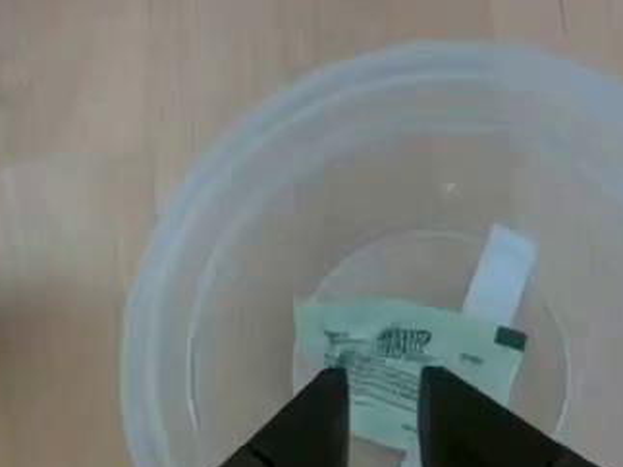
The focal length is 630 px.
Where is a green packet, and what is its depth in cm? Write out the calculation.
Position in the image: (373, 338)
Edges: (385, 444), (414, 304)
Apparent size = √((414 − 385)² + (444 − 304)²) = 143 px
Real size ≈ 3.4 cm
Depth = focal length × real size / apparent size = 630 × 3.4 / 143 = 15.0 cm
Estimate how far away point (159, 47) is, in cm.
17.9
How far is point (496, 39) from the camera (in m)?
0.17
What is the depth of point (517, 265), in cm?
14.9
